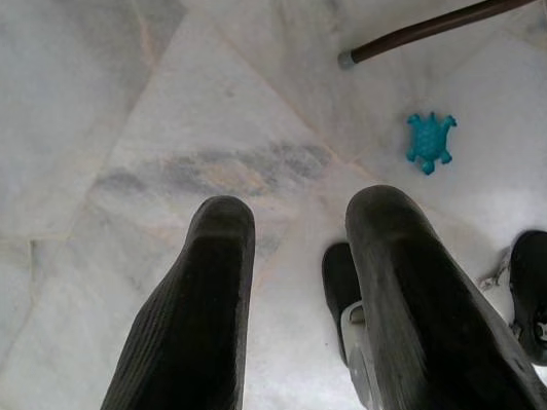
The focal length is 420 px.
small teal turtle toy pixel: 429,140
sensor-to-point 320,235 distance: 624 millimetres
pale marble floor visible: Yes
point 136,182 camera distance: 652 millimetres
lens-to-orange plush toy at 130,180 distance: Orange plush toy not found
